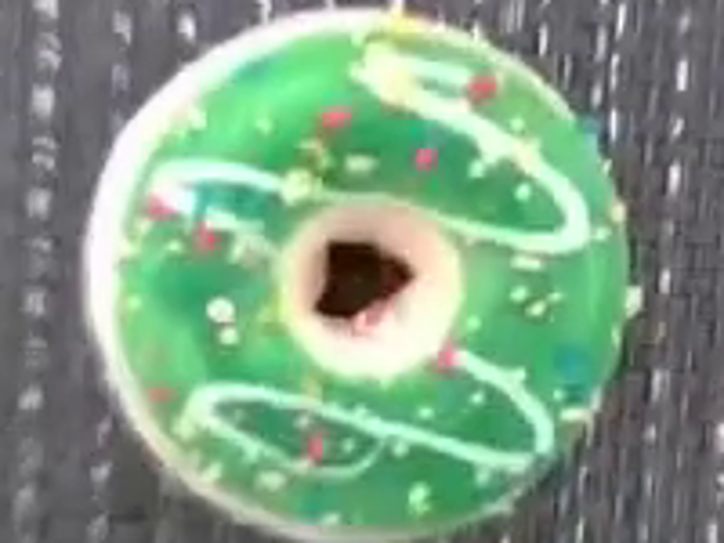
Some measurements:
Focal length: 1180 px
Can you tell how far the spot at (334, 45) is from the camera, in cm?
About 12.2 cm.
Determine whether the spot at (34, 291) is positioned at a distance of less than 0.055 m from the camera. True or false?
false
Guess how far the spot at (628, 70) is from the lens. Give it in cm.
Maybe 14.9 cm.
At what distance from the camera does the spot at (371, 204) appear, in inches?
The spot at (371, 204) sits about 4.8 in away.
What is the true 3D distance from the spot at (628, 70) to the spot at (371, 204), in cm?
It's about 4.2 cm.
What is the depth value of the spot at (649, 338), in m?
It's about 0.148 m away.
